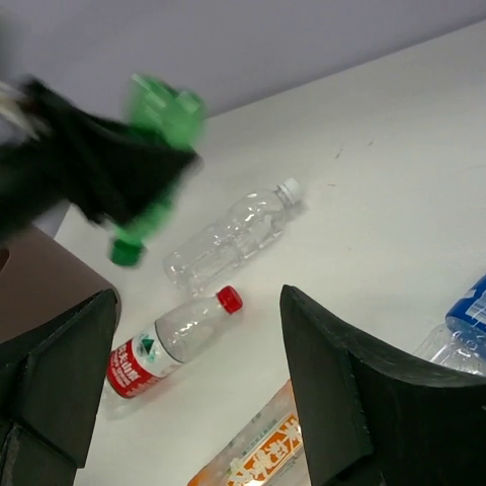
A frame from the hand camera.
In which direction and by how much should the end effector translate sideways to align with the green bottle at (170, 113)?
24mm to the left or so.
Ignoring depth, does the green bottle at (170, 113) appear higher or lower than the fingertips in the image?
In the image, the green bottle at (170, 113) appears higher than the fingertips.
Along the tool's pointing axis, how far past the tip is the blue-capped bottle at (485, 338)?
Estimated 53mm.
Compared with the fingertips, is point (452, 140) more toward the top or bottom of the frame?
Point (452, 140) is closer to the top edge than the fingertips.
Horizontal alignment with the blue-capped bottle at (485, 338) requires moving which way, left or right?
My answer: right.
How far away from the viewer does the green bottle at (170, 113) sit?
294mm.
